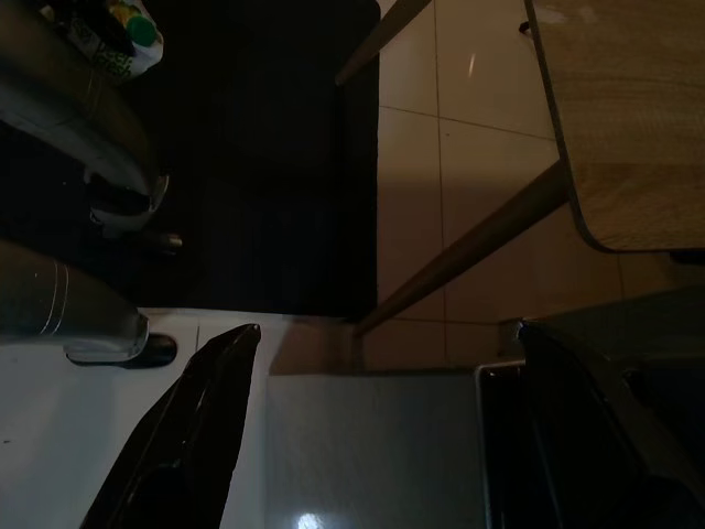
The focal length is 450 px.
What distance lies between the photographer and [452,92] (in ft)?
3.653

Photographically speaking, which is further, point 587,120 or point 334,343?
point 334,343

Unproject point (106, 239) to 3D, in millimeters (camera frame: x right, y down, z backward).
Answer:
(-431, -34, -778)

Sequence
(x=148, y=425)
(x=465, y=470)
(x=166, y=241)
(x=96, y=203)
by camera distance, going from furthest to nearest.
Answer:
(x=166, y=241) → (x=96, y=203) → (x=465, y=470) → (x=148, y=425)

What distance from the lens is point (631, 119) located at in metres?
0.365

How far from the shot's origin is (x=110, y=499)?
0.063 metres

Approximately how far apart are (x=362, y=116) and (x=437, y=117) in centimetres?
19.4

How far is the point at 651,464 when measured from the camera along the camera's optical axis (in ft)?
0.217

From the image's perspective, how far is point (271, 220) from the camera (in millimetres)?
887

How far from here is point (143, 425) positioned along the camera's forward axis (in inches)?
2.86

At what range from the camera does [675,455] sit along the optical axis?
0.221 ft

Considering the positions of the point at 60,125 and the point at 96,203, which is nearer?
the point at 60,125

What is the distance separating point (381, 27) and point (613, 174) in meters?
0.515

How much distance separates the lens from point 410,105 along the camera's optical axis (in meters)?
1.066

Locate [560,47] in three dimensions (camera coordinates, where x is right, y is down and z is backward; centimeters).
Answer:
(16.9, -17.3, -36.5)

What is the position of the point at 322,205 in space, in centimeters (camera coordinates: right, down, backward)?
(-6.4, -11.0, -92.4)

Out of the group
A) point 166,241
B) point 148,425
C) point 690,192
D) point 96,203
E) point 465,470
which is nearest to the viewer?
point 148,425

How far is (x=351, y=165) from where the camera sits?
3.167ft

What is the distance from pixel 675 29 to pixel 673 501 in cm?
48.2

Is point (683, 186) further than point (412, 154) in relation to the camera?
No

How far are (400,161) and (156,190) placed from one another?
567 mm

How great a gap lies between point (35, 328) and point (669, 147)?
55.7cm

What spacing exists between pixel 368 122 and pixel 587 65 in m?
0.678
